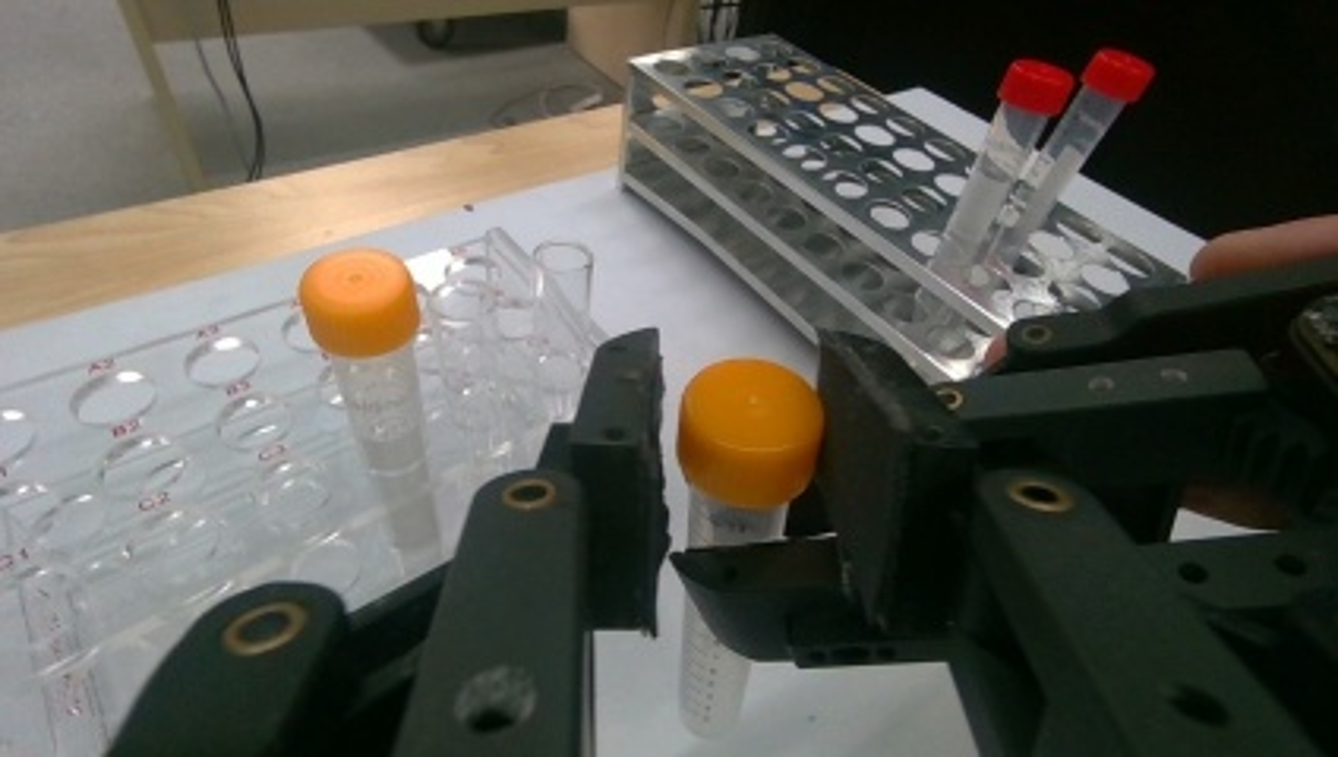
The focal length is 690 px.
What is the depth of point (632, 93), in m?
0.35
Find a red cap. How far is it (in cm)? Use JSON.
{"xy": [1039, 83], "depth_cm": 22.4}
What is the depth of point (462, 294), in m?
0.21
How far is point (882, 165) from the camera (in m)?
0.30
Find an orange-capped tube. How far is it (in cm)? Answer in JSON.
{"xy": [749, 414], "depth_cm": 9.9}
